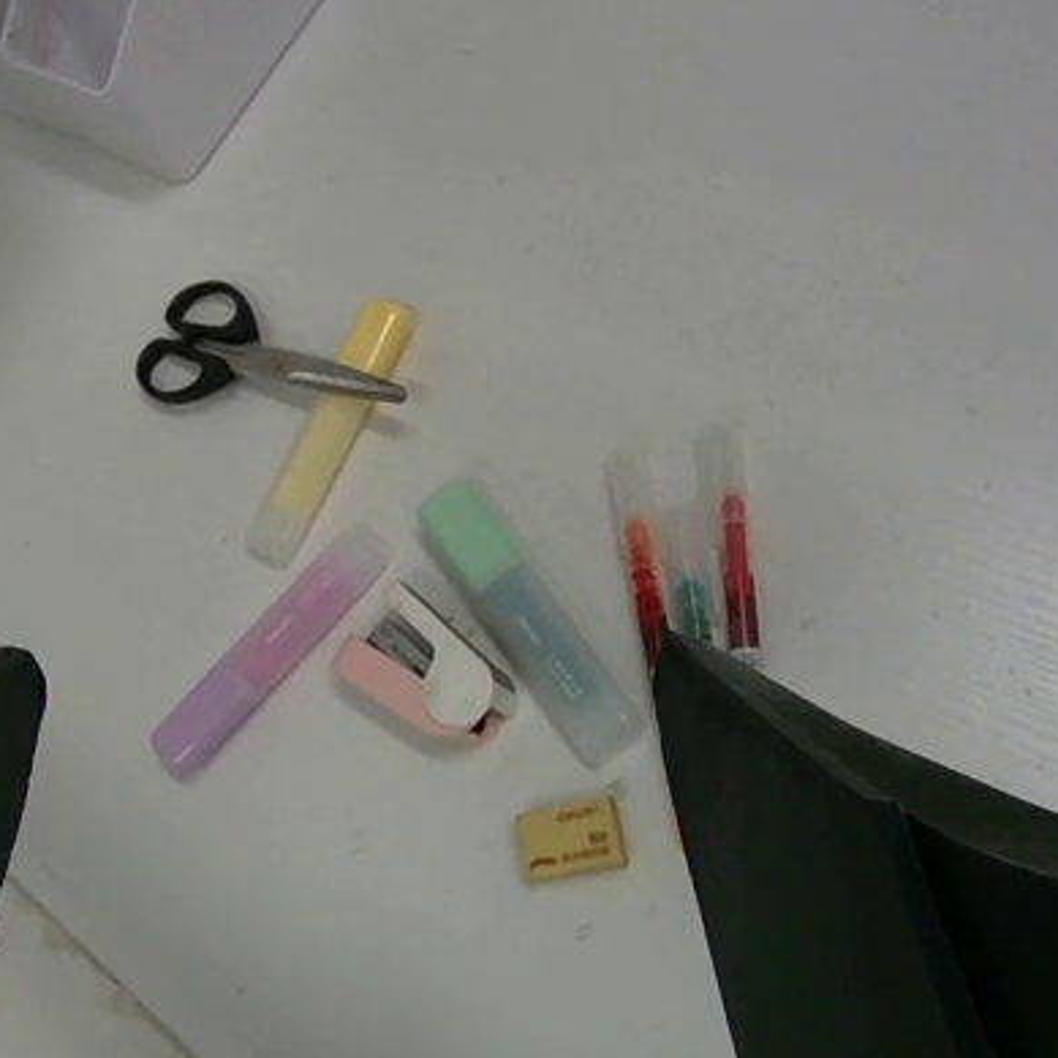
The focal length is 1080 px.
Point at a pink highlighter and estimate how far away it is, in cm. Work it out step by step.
Location: (229, 694)
Edge pixels: (164, 762), (376, 540)
Size in pixels = √((376 - 164)² + (762 - 540)²) = 307 px
True size ≈ 12.1 cm
Distance from the camera = focal length · true size / size in pixels = 1080 · 12.1 / 307 = 42.6 cm
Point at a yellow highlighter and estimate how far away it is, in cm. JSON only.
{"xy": [382, 335], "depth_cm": 44.8}
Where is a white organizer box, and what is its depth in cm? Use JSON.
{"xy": [121, 1], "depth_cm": 50.7}
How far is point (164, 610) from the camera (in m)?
0.46
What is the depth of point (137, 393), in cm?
51.6
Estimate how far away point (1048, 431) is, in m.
0.34
